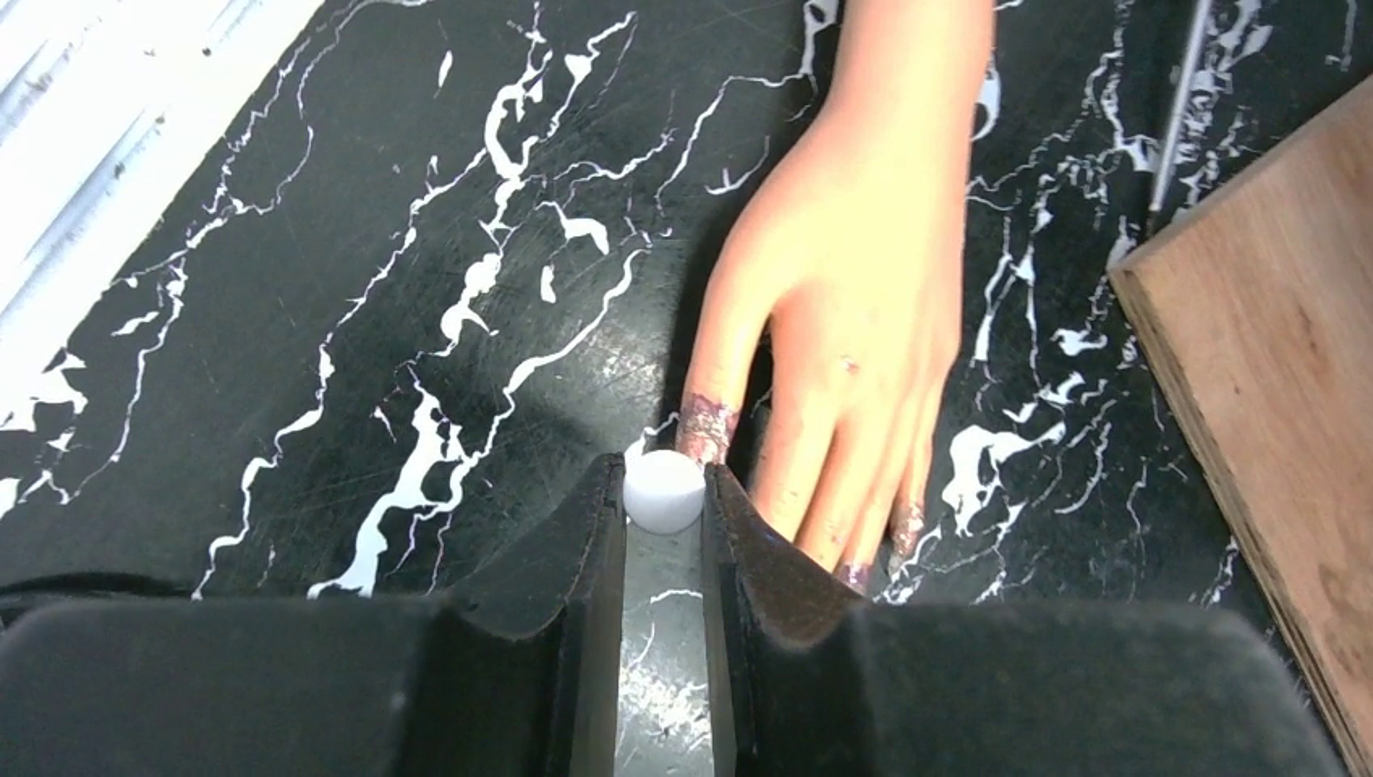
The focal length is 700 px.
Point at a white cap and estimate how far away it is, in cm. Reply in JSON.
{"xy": [664, 491], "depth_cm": 12.9}
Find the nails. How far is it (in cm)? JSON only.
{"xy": [708, 424], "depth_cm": 20.2}
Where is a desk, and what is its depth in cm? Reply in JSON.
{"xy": [324, 243], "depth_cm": 19.9}
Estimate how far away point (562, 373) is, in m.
0.216
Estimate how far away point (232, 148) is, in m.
0.192
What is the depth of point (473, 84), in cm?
20.6
